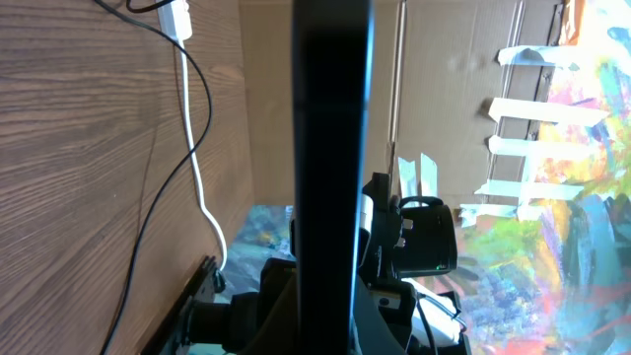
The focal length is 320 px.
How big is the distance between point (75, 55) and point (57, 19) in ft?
0.111

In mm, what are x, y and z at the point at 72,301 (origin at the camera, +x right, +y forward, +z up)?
(-246, 321, -125)

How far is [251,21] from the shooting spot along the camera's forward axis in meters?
0.881

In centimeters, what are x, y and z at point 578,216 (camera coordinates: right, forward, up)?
(85.1, 102.8, -12.4)

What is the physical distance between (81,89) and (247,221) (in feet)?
2.579

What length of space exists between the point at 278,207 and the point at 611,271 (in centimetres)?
116.3

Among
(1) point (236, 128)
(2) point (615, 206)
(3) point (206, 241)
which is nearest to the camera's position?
(3) point (206, 241)

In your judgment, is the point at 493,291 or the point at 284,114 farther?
the point at 493,291

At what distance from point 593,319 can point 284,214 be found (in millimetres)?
1182

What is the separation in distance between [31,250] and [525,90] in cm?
108.8

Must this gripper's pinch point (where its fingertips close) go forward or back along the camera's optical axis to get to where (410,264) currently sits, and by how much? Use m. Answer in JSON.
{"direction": "forward", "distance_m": 0.169}

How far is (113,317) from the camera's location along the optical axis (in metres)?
0.381

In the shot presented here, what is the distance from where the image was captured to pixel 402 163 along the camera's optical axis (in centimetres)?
97.4

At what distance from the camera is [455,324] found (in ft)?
1.451

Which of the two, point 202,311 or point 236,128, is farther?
point 236,128

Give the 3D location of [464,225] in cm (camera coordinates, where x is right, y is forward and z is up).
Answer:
(49.2, 105.5, -15.6)

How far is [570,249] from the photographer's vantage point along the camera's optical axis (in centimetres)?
107.1

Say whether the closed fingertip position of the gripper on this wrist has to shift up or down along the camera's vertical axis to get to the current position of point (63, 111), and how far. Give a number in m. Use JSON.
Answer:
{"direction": "up", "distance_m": 0.098}

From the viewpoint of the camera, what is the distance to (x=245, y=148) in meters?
0.937

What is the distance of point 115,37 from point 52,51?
99mm

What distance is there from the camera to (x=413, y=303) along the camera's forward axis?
0.216 metres

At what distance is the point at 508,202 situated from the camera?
1019mm

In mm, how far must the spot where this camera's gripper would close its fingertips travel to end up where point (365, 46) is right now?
74

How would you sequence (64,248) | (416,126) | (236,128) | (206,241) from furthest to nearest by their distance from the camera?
1. (416,126)
2. (236,128)
3. (206,241)
4. (64,248)

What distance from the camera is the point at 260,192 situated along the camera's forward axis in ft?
3.417

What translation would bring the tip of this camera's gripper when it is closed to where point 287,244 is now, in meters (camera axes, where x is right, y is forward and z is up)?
(-0.098, 1.012, -0.193)
